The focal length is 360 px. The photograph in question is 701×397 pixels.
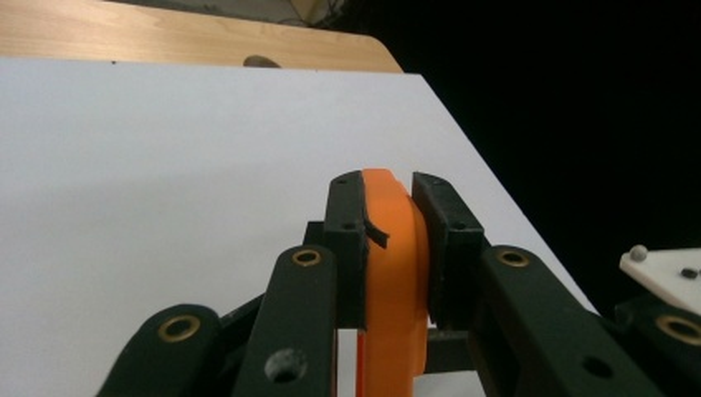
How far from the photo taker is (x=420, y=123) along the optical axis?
0.462 metres

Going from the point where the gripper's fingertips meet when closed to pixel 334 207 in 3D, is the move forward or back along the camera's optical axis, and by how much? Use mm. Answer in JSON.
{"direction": "back", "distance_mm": 22}

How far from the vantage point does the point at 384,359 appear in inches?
3.60

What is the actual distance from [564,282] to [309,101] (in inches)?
14.39

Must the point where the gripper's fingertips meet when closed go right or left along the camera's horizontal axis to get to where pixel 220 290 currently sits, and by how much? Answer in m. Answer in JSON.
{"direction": "left", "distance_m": 0.092}

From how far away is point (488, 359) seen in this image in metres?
0.071

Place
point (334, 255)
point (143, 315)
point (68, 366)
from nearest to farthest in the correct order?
point (334, 255) < point (68, 366) < point (143, 315)

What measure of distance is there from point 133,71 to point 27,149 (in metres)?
0.101

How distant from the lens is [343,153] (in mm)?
356

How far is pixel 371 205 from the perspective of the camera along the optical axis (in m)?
0.097

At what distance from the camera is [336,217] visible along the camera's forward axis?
0.085 meters

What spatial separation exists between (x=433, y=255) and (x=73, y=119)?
0.264m

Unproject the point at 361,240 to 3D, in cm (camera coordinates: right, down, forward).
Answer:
(0.3, 0.9, 7.9)

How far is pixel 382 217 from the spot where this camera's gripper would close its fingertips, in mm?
20

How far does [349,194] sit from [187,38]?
35.1cm

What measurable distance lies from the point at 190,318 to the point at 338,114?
34.3cm

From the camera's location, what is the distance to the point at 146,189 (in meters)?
0.237

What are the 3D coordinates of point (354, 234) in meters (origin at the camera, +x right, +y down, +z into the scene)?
(0.001, 0.008, 0.078)

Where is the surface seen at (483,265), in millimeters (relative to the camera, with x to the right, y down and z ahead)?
(27, 14, 72)

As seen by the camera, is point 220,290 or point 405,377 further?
point 220,290

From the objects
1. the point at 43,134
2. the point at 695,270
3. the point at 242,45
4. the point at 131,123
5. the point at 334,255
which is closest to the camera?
the point at 334,255

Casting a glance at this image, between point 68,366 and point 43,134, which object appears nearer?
point 68,366

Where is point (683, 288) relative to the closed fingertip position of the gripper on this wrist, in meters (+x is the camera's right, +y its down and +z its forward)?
(0.103, 0.024, 0.008)

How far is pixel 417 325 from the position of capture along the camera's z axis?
9.0cm

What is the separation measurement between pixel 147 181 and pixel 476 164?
387 millimetres

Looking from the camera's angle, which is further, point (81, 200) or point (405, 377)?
point (81, 200)

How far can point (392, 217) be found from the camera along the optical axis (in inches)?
3.64
